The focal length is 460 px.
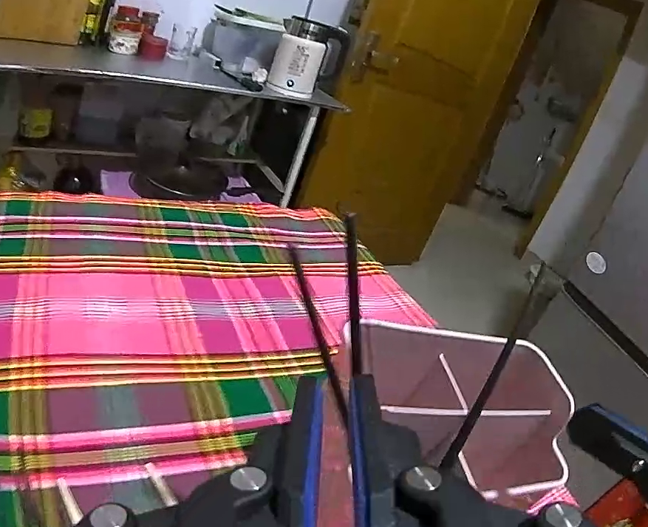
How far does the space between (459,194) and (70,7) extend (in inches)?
114.14

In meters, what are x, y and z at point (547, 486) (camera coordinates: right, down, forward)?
(0.130, 0.130, 0.220)

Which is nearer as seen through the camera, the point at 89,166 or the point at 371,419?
the point at 371,419

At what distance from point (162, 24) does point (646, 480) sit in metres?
1.652

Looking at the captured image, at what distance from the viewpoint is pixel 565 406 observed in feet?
0.820

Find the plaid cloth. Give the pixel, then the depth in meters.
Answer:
(44, 341), 0.308 meters

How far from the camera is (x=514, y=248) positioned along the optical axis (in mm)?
3089

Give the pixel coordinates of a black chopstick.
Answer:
(355,311)

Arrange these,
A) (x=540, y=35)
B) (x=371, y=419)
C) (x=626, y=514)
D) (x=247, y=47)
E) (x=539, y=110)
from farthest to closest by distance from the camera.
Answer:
(x=539, y=110)
(x=540, y=35)
(x=247, y=47)
(x=626, y=514)
(x=371, y=419)

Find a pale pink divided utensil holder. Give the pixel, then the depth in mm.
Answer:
(550,400), 262 mm

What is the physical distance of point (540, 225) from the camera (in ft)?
9.398

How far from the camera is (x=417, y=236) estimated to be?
2.171 m

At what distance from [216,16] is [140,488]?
1455 mm

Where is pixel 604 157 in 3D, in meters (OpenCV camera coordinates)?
(1.757, -0.678, 2.415)

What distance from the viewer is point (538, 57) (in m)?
3.059

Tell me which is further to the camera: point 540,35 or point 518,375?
point 540,35

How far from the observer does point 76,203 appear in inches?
19.30

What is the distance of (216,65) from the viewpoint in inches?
54.13

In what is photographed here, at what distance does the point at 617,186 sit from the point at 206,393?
2836 mm

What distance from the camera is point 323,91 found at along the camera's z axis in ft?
4.542
